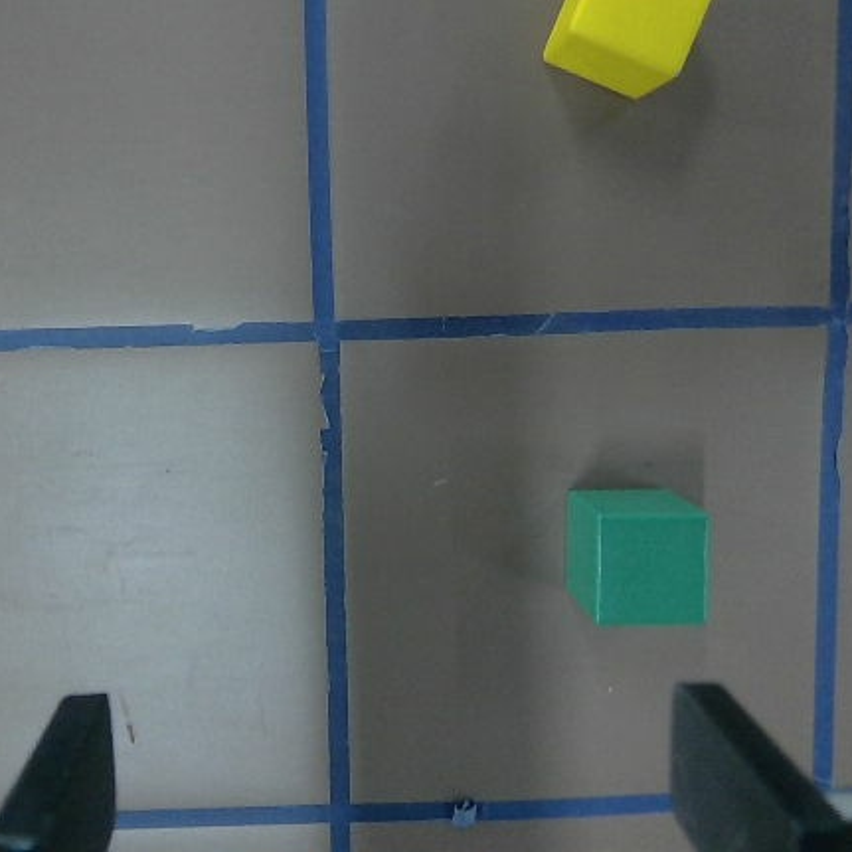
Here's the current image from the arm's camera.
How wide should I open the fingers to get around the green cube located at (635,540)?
approx. 0.062 m
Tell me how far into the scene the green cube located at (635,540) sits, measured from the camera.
approx. 0.393 m
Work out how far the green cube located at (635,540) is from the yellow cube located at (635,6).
approx. 0.221 m
